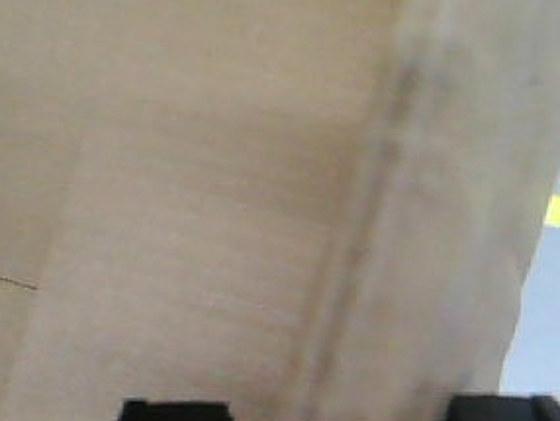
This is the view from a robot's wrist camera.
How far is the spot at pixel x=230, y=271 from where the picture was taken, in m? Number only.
0.319

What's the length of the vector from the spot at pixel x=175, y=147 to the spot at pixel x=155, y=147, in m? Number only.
0.008

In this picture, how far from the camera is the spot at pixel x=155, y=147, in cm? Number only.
32.9

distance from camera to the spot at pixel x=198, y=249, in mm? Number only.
318

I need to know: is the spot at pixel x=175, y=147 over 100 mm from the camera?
Yes

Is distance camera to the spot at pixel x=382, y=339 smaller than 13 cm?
Yes

